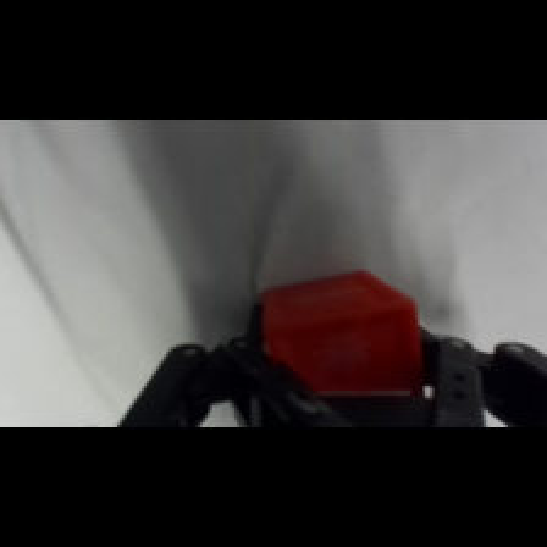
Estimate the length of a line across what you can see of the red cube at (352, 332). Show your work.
Physical size ≈ 5.5 cm
Endpoints: (264, 332), (418, 332)
Size in the image = 418 - 264 = 154 px
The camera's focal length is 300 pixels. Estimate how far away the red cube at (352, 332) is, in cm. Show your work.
Distance = focal length · physical size / size in the image = 300 · 5.5 / 154 = 10.7 cm
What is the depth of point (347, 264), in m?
0.147
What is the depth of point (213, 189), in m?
0.140
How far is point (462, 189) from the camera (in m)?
0.141
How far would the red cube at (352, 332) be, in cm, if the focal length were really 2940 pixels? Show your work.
Distance = focal length · physical size / size in the image = 2940 · 5.5 / 154 = 105.0 cm
